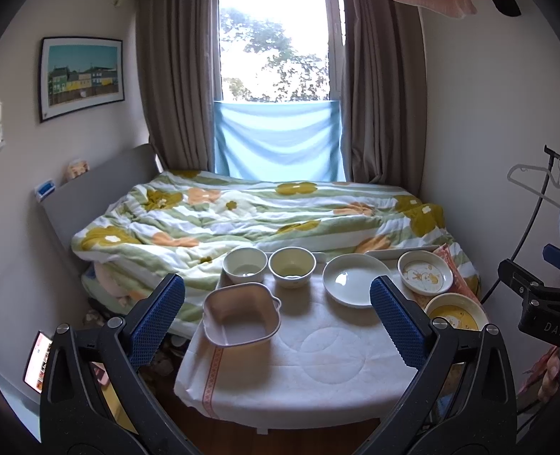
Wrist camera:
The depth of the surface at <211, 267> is 86 centimetres.
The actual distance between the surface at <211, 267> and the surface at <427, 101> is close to 182 centimetres.
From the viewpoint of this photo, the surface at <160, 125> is 143 centimetres away.
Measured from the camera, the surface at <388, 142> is 142 centimetres away.
